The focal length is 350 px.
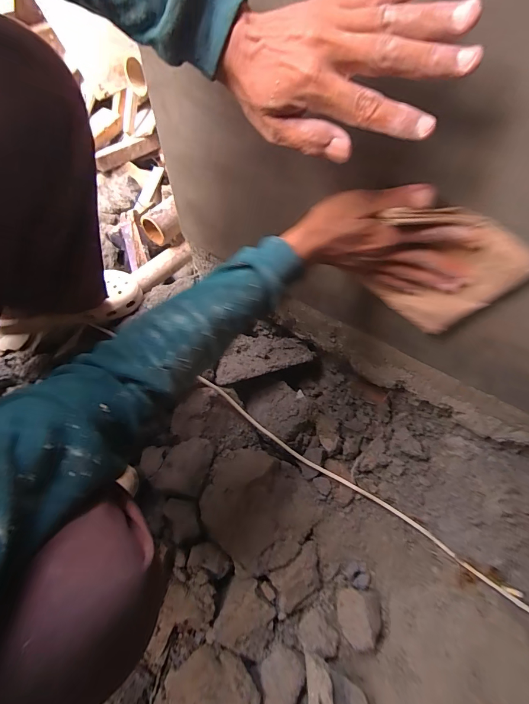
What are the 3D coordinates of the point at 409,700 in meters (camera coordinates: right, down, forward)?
(0.206, 0.493, 0.516)

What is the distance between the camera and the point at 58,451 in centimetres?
24.0

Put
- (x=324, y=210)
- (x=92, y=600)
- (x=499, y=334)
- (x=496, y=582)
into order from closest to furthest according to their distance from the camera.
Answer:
(x=92, y=600), (x=324, y=210), (x=499, y=334), (x=496, y=582)

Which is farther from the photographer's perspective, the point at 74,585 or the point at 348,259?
the point at 348,259

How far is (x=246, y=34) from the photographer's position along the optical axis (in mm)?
252

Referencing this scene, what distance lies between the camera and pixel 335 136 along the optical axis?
25.8 centimetres

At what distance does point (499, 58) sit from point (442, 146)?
66mm

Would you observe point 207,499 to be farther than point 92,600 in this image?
Yes

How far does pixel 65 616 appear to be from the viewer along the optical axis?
0.672ft

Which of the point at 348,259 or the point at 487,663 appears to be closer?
the point at 348,259

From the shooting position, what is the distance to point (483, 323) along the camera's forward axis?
1.317 feet

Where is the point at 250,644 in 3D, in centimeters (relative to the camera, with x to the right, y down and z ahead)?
(-2.1, 42.7, 53.3)

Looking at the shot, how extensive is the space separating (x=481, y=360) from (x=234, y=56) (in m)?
0.437

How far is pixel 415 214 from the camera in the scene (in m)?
0.315

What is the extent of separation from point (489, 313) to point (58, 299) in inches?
25.26

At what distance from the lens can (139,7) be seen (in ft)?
0.795

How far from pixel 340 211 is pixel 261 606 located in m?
0.551

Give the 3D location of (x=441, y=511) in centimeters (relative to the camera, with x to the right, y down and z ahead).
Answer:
(30.3, 26.8, 60.2)

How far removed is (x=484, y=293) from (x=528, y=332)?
71mm

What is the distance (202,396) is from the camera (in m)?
0.628

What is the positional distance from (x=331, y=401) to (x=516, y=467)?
32.9 centimetres

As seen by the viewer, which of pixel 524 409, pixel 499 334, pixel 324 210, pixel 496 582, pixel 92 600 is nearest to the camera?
pixel 92 600

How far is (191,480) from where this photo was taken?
1.915ft
